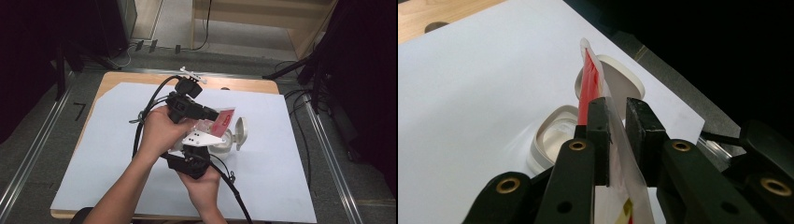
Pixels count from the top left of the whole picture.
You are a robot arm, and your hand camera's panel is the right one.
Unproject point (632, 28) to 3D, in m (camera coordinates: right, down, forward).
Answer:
(0.216, -0.504, 1.217)

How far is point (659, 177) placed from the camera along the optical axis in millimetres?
80

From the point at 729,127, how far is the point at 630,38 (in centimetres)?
92.9

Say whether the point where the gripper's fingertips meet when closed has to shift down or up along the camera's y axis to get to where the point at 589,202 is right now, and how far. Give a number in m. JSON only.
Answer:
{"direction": "down", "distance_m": 0.021}

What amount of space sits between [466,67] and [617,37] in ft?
3.86

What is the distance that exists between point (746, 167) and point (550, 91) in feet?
1.48

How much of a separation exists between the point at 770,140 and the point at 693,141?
0.442ft

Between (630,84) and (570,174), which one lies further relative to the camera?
(630,84)

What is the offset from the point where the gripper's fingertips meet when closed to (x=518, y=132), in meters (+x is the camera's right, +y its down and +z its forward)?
(-0.129, 0.030, 0.202)

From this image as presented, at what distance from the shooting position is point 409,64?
0.30 m

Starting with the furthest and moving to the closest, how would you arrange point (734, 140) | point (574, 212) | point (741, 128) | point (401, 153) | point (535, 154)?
1. point (734, 140)
2. point (741, 128)
3. point (401, 153)
4. point (535, 154)
5. point (574, 212)

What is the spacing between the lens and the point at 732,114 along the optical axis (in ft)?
4.02

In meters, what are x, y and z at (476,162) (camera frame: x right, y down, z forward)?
(-0.163, 0.070, 0.276)

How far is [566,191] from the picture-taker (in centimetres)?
5.5

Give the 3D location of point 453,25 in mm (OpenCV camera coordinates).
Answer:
(-250, -152, 352)

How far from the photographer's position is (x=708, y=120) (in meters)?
1.42

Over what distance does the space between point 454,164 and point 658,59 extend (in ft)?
4.42

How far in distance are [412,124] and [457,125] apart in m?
0.05

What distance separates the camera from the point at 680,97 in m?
1.41

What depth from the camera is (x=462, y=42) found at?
0.34 metres

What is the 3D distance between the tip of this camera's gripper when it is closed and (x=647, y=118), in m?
0.03

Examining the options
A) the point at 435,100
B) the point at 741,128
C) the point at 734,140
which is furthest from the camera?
the point at 734,140

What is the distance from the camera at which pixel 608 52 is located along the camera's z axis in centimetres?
46.0

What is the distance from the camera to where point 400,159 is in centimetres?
24.8

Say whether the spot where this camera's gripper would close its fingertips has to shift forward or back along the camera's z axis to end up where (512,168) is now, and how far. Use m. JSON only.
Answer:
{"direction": "forward", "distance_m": 0.177}

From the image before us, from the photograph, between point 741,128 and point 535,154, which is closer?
point 535,154

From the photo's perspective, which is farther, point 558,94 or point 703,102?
point 703,102
